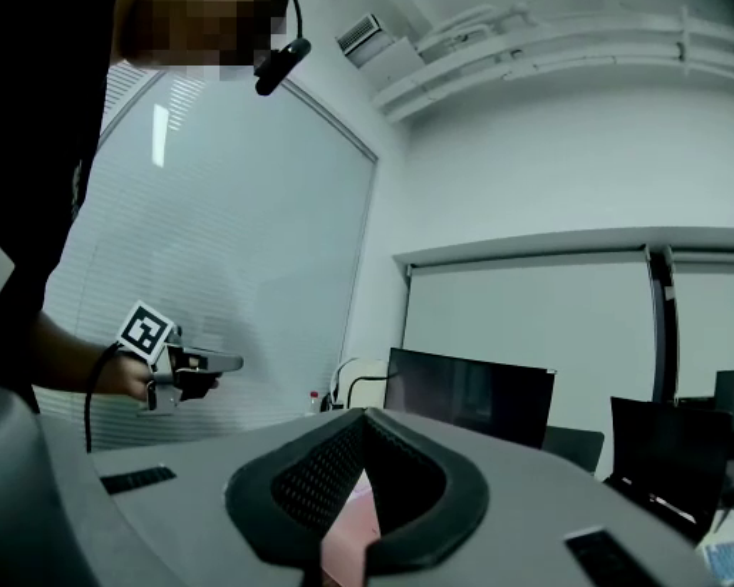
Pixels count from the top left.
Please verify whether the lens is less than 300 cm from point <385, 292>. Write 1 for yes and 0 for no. 1
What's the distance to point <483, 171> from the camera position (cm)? 105.0 cm
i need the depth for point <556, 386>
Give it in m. 0.689 m
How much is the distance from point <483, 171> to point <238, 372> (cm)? 152.1 cm
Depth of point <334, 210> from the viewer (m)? 1.011 m
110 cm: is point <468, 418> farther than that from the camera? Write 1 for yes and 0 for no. 0
